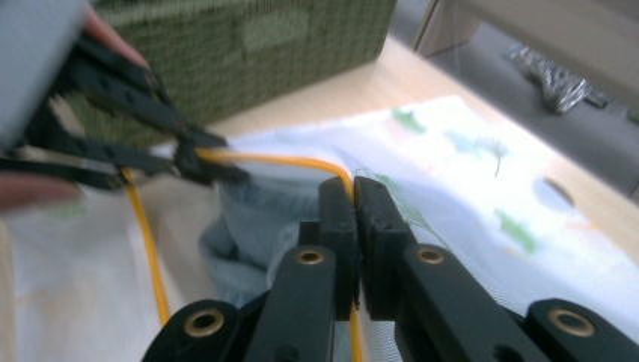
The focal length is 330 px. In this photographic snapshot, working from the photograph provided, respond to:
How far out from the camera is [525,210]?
1.144 ft

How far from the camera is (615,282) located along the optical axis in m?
0.31

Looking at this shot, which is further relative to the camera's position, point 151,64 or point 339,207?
point 151,64

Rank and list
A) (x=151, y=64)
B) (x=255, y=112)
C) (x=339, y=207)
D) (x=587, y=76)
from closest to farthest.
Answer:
(x=339, y=207), (x=151, y=64), (x=255, y=112), (x=587, y=76)

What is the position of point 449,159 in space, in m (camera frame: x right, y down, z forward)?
(0.151, -0.025, 0.377)

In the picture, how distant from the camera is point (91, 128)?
26.7 cm

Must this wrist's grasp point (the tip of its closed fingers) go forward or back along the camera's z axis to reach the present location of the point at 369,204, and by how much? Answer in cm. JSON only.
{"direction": "back", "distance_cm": 2.3}

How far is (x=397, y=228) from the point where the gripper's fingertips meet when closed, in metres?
0.04

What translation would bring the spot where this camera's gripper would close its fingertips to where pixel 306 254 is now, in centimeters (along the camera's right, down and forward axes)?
(-1.1, 0.9, -4.1)

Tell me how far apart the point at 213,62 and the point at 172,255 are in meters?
0.17

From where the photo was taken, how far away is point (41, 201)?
0.14 metres

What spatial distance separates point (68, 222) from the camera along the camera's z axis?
9.94 inches

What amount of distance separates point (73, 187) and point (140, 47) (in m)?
0.14

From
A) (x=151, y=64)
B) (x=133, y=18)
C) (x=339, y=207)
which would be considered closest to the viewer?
(x=339, y=207)

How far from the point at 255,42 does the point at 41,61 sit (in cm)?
21.9

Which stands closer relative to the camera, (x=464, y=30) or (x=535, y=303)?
(x=535, y=303)

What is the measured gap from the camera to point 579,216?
357 mm

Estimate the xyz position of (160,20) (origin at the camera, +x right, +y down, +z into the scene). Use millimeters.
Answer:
(-118, -120, 243)

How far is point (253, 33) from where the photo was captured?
1.006 ft

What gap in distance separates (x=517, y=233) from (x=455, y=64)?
1836 mm

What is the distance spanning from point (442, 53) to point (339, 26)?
5.950ft

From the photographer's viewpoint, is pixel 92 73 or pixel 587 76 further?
pixel 587 76

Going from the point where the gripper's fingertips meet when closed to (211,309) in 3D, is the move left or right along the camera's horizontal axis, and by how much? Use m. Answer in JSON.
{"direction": "left", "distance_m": 0.028}

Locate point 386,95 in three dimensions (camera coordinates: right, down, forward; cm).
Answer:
(8.9, -11.2, 42.9)

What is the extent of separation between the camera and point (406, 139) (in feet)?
1.26

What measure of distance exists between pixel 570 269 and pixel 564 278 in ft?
0.05

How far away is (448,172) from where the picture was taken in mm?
363
